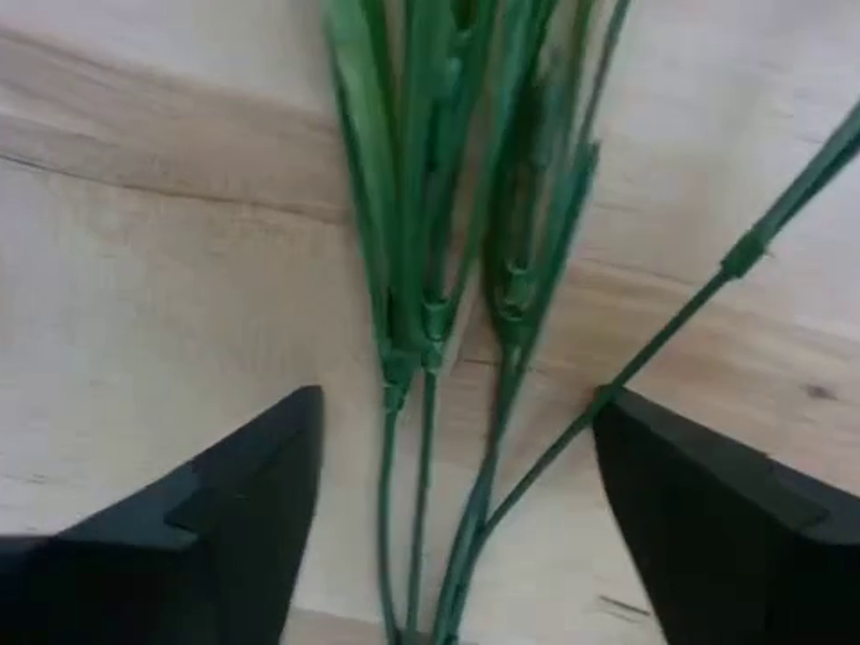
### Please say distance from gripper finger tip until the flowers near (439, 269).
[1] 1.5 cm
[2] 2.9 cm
2

